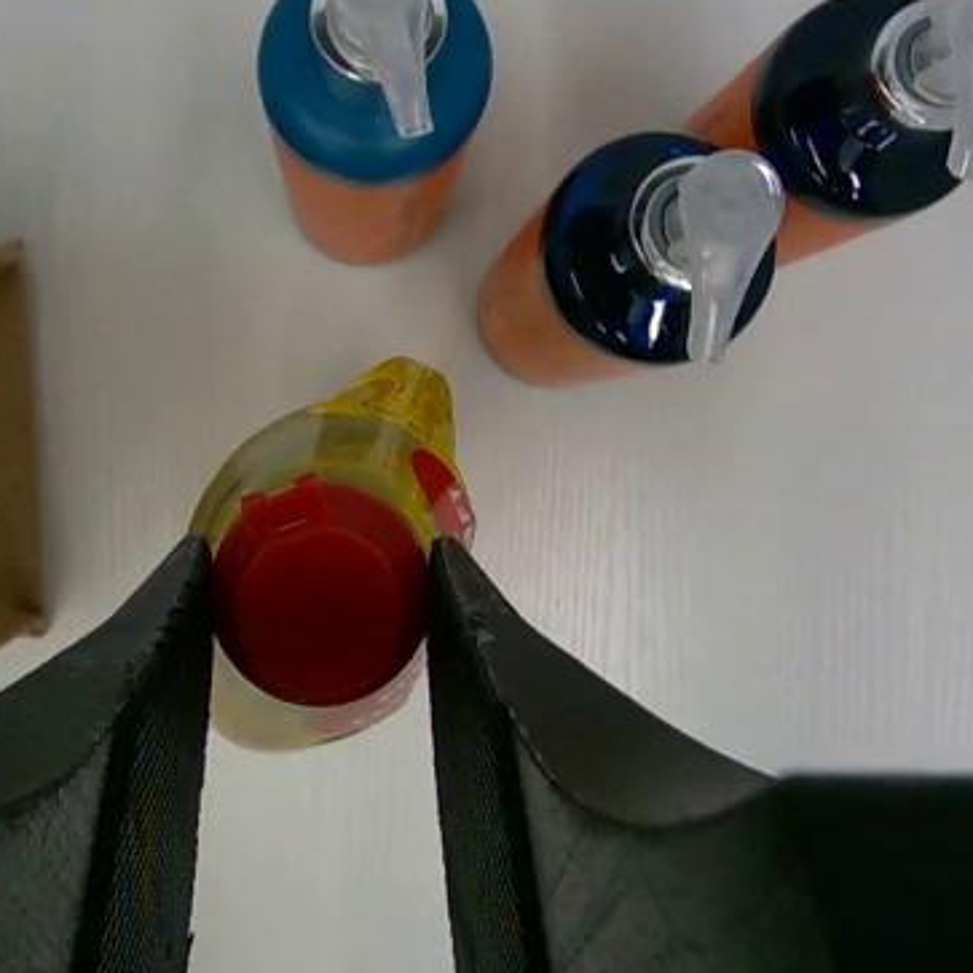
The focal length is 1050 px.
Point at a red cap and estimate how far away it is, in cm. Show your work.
Position in the image: (322, 582)
Edge pixels: (321, 483), (321, 706)
Apparent span = 706 − 483 = 223 px
Real span ≈ 2.7 cm
Distance from the camera = focal length × real span ÷ apparent span = 1050 × 2.7 ÷ 223 = 12.7 cm
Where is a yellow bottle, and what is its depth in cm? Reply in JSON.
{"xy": [322, 515], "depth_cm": 12.8}
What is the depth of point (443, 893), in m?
0.37
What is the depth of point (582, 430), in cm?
37.5
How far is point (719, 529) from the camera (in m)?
0.38
